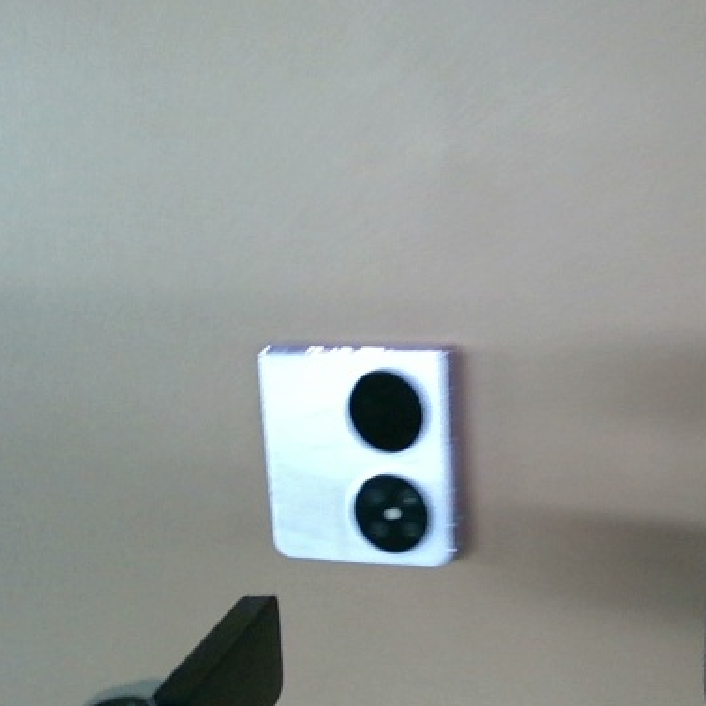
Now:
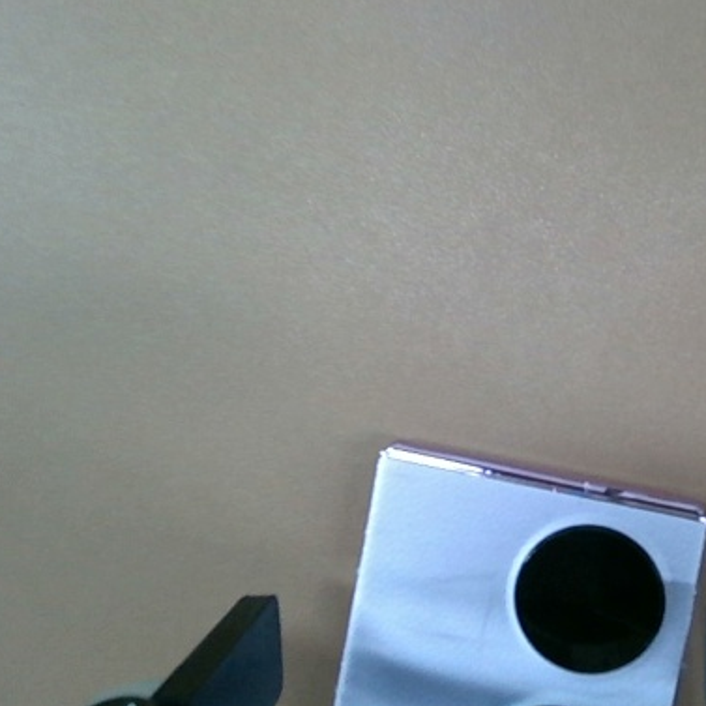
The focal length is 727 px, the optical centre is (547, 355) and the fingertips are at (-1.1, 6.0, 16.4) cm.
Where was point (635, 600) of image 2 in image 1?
[411, 405]
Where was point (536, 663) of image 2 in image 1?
[368, 452]
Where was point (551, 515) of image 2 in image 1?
[357, 369]
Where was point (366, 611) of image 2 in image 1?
[273, 442]
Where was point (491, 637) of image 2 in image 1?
[341, 442]
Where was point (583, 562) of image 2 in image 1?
[381, 390]
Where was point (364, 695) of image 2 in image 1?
[284, 488]
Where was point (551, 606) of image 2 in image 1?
[369, 417]
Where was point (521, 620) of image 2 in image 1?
[355, 429]
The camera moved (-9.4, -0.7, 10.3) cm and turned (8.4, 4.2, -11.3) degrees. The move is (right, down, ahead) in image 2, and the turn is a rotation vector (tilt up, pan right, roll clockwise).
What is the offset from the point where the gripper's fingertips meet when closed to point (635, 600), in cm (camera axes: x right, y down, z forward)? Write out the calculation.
In image 1: (411, 405)
Lens distortion: small
Without the rotation = (411, 405) rotated by (-8.4, -4.2, 11.3) degrees = (334, 481)
Shift in x = 334 - 635 = -301 px
Pixels from centre = 334 - 547 = -213 px
Depth = (focal length * move right - pixels from centre * move ahead) / shift = (727 * (-9.4) - (-213) * 10.3) / (-301) = (-6833.8 - (-2193.9)) / (-301) = -4639.9 / (-301) = 15.4 cm
Right of the camera = (x - centre x) * depth / focal length = (635 - 547) * 15.4 / 727 = 1.9 cm
Down from the camera = (y - centre y) * depth / focal length = (600 - 355) * 15.4 / 727 = 5.2 cm
From the fingertips = (right, down, depth) - fingertips = (1.9, 5.2, 15.4) - (-1.1, 6.0, 16.4) = (3.0, -0.8, -1.0) cm
Between the fingers? maybe
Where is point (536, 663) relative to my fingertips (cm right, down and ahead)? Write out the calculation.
In image 1: (368, 452)
Lens distortion: small
Without the rotation = (368, 452) rotated by (-8.4, -4.2, 11.3) degrees = (277, 521)
Shift in x = 277 - 536 = -259 px
Pixels from centre = 277 - 547 = -270 px
Depth = (focal length * move right - pixels from centre * move ahead) / shift = (727 * (-9.4) - (-270) * 10.3) / (-259) = (-6833.8 - (-2781)) / (-259) = -4052.8 / (-259) = 15.6 cm
Right of the camera = (x - centre x) * depth / focal length = (536 - 547) * 15.6 / 727 = -0.2 cm
Down from the camera = (y - centre y) * depth / focal length = (663 - 355) * 15.6 / 727 = 6.6 cm
From the fingertips = (right, down, depth) - fingertips = (-0.2, 6.6, 15.6) - (-1.1, 6.0, 16.4) = (0.9, 0.6, -0.8) cm
Between the fingers? yes
